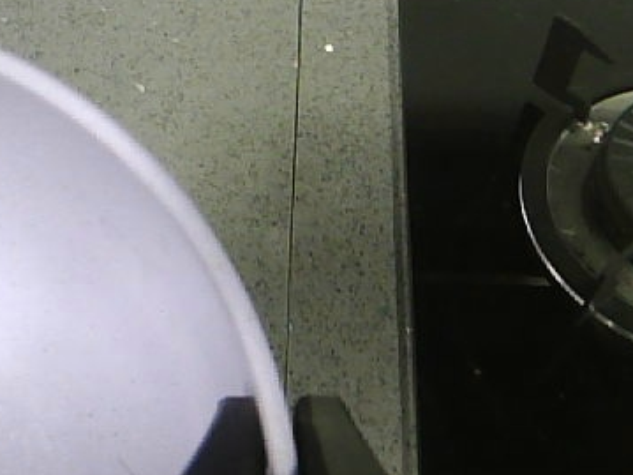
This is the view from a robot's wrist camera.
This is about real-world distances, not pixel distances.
Q1. What's the length of the vector from the spot at pixel column 256, row 221 to the spot at pixel column 89, row 73? Answer in a sentence.
A1. The spot at pixel column 89, row 73 lies at a distance from the spot at pixel column 256, row 221 of about 14.4 centimetres.

Q2. is the spot at pixel column 584, row 202 more distant from the lens than the spot at pixel column 161, row 364
Reply YES or NO.
A2. YES.

Q3. which one closer to camera, the spot at pixel column 432, row 59 or the spot at pixel column 321, row 341? Answer in a sentence.
A3. Of the spot at pixel column 432, row 59 and the spot at pixel column 321, row 341, the camera is closer to the spot at pixel column 321, row 341.

